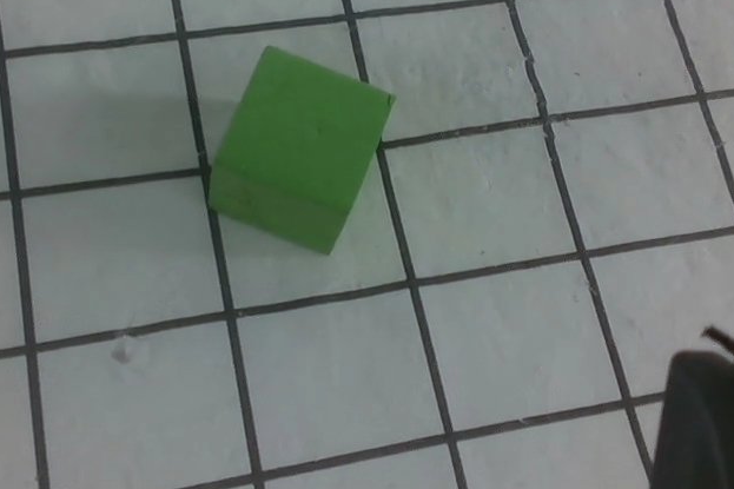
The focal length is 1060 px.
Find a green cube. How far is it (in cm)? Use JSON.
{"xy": [302, 151], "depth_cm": 25.1}
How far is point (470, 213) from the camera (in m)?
0.289
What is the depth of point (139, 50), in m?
0.292
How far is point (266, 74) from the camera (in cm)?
25.7
